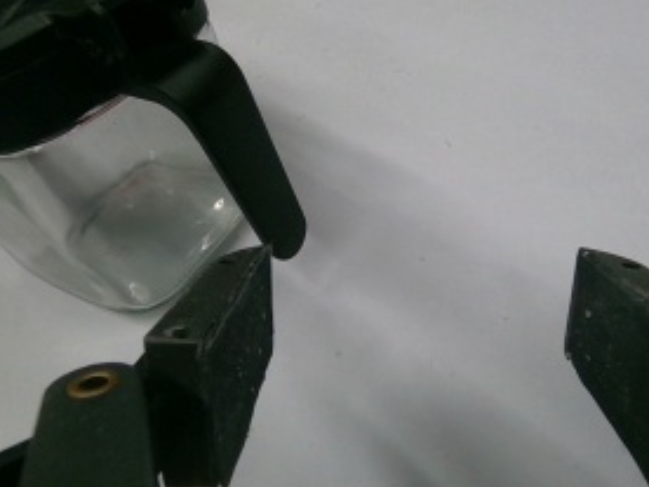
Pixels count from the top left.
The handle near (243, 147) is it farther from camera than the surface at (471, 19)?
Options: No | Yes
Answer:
No
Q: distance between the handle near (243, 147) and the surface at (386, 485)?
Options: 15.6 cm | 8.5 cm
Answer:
8.5 cm
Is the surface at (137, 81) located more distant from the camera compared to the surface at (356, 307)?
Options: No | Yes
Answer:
No
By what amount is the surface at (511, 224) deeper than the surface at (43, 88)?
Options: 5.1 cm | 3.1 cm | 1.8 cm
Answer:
5.1 cm
